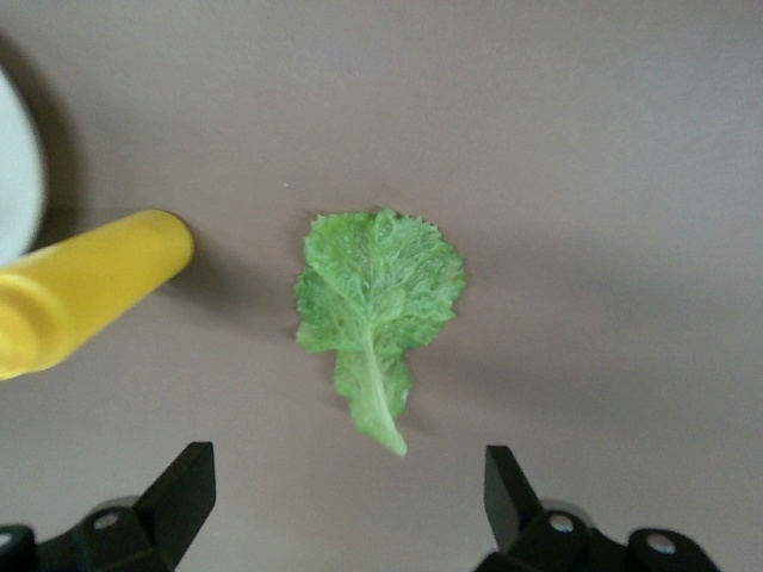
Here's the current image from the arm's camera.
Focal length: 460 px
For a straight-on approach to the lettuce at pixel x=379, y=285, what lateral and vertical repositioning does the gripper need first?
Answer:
9 millimetres to the right, 44 millimetres up
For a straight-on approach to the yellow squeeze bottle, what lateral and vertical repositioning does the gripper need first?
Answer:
129 millimetres to the left, 54 millimetres up
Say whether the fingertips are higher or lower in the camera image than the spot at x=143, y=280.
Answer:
Lower
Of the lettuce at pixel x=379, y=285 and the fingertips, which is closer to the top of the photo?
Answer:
The lettuce at pixel x=379, y=285
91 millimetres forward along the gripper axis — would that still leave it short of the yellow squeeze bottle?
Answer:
No
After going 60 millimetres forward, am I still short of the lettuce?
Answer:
Yes
